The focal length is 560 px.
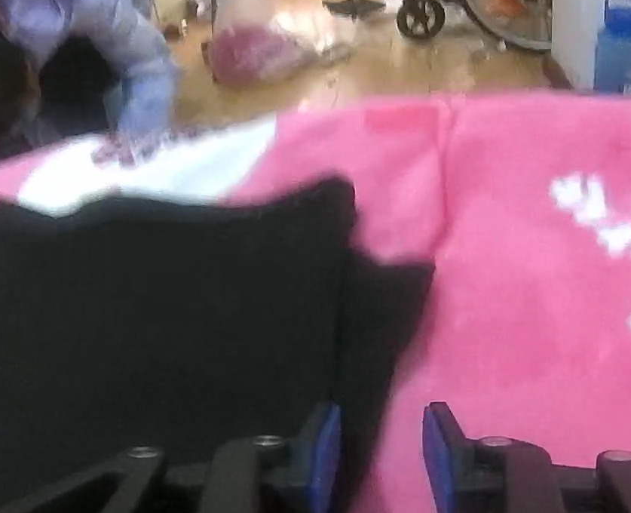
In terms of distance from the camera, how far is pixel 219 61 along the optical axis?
1.706 m

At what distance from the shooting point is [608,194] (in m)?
0.236

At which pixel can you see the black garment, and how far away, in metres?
(128, 342), 0.218 metres

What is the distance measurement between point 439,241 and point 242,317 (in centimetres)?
9.0

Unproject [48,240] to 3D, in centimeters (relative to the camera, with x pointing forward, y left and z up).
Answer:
(28.4, 14.7, 1.1)

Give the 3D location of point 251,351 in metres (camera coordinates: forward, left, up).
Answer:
(0.201, 0.024, -0.034)

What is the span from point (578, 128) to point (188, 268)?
8.41 inches

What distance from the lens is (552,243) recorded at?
0.221m

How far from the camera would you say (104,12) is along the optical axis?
3.013 ft

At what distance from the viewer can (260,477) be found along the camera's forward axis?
3.31 inches

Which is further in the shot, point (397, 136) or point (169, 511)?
point (397, 136)

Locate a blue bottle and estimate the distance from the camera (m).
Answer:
[620,47], 0.969 m

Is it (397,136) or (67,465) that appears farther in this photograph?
(397,136)

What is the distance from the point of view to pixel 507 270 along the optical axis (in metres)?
0.215

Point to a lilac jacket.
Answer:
(54, 38)

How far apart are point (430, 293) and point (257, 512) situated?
0.154 metres

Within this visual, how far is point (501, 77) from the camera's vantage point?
144.6 centimetres

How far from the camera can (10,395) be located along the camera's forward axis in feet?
0.694

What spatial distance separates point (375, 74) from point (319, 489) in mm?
1622
